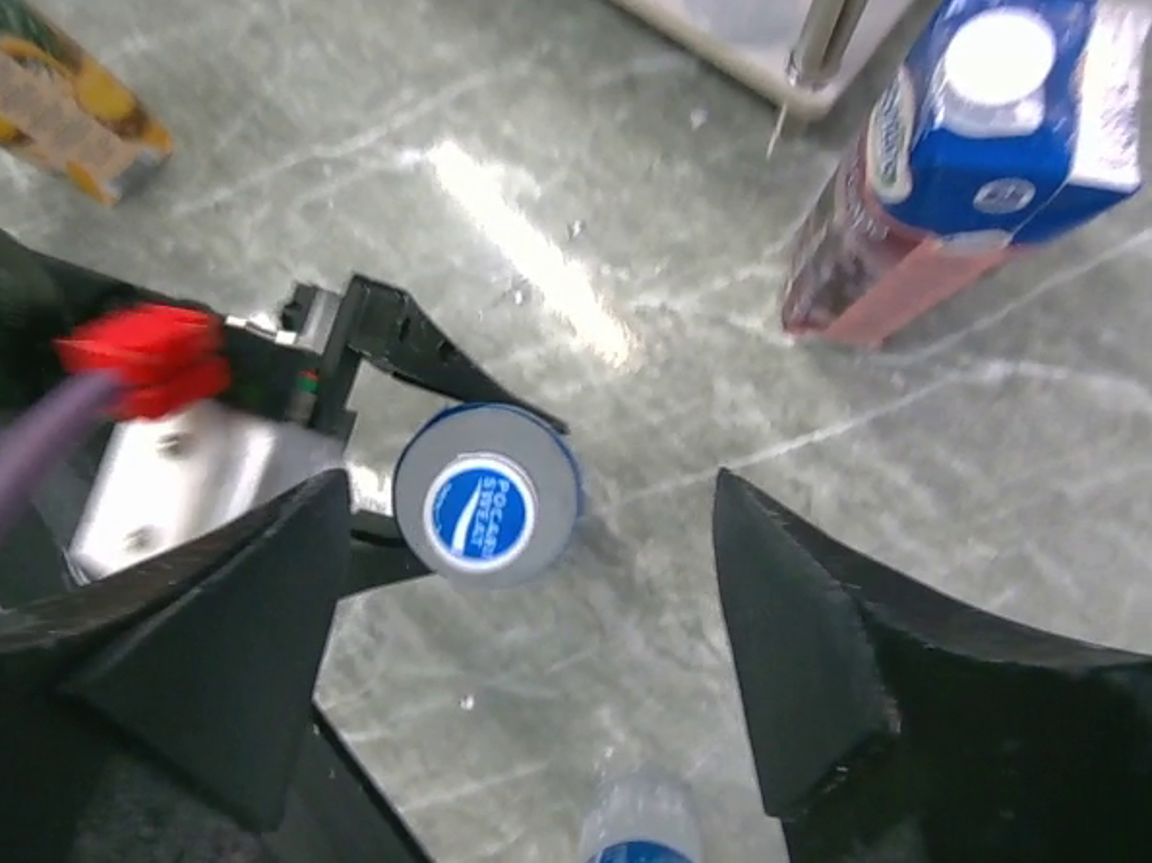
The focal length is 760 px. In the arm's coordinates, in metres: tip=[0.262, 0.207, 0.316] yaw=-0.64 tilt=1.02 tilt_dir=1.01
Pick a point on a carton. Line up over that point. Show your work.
Carton: pixel (4, 70)
Going straight down, the gripper lands at: (561, 492)
Gap right in the picture ≈ -0.311 m
Gap up in the picture ≈ 0.220 m
Picture right, in the arm's axes = (cos(yaw), sin(yaw)) = (cos(-0.64), sin(-0.64)) = (0.802, -0.597)
Picture up, in the arm's axes = (-sin(yaw), cos(yaw)) = (0.597, 0.802)
Move = gap right · picture right + gap up · picture up = -0.311 · (0.802, -0.597) + 0.220 · (0.597, 0.802) = (-0.118, 0.362) m
New position = tip + move = (0.262, 0.207) + (-0.118, 0.362) = (0.144, 0.569) m
Distance to move = √((-0.118)² + 0.362²) = 0.381 m
Lined up already (within 0.02 m)? 0.381 ≥ 0.02, so no
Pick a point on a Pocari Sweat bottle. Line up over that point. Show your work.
Pocari Sweat bottle: pixel (641, 823)
Going straight down, the gripper lands at: (561, 492)
Gap right in the picture ≈ 0.017 m
Gap up in the picture ≈ -0.155 m
Picture right, in the arm's axes = (cos(yaw), sin(yaw)) = (cos(-0.64), sin(-0.64)) = (0.802, -0.597)
Picture up, in the arm's axes = (-sin(yaw), cos(yaw)) = (0.597, 0.802)
Move = gap right · picture right + gap up · picture up = 0.017 · (0.802, -0.597) + (-0.155) · (0.597, 0.802) = (-0.079, -0.134) m
New position = tip + move = (0.262, 0.207) + (-0.079, -0.134) = (0.183, 0.073) m
Distance to move = √((-0.079)² + (-0.134)²) = 0.156 m
Lined up already (within 0.02 m)? 0.156 ≥ 0.02, so no
